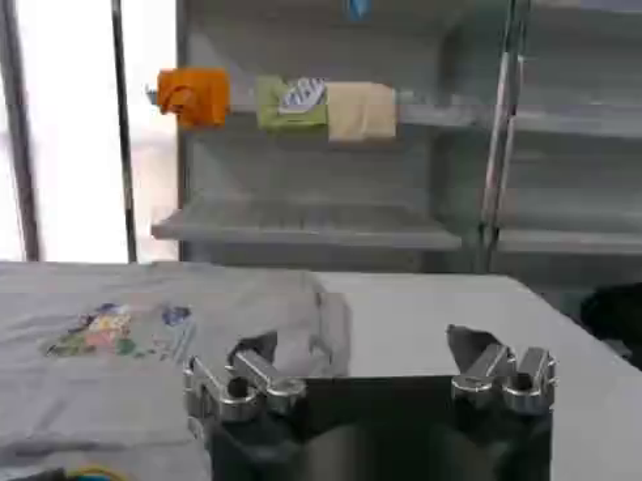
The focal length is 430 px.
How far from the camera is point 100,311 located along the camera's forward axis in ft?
1.85

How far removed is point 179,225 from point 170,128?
2.155 feet

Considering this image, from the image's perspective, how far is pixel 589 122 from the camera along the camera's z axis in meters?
1.22

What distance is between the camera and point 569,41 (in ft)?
5.01

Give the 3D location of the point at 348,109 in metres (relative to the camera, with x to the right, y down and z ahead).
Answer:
(0.077, -0.359, 1.192)

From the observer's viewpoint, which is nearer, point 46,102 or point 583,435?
point 583,435

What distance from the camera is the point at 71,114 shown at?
1795 millimetres

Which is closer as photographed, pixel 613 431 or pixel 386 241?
pixel 613 431

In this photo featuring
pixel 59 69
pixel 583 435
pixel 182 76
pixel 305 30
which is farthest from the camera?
pixel 59 69

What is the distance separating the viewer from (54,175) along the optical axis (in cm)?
185.5

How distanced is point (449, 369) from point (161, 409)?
285mm

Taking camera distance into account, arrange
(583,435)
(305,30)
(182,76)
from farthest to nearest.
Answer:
(305,30) > (182,76) > (583,435)

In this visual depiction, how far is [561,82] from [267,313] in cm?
155.2

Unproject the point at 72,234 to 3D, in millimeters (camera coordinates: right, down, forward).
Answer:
(-1046, -23, 1909)

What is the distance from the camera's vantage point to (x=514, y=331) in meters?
0.54

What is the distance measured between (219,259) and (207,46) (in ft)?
2.46

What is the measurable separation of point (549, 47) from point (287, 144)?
1.03 metres

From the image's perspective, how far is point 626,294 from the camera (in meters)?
1.40

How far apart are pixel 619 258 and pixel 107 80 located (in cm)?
216.0

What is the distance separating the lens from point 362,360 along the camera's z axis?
0.47 meters

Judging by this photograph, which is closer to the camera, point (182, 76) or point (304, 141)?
point (182, 76)

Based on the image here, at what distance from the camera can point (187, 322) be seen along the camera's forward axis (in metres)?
0.54

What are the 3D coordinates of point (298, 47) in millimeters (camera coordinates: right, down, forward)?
(-75, -673, 1534)
